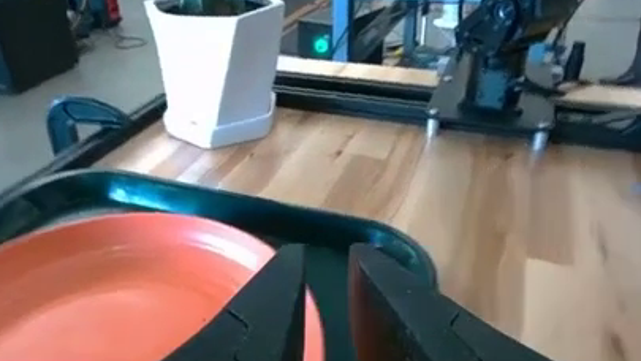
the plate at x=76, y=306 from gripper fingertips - 28.0 cm
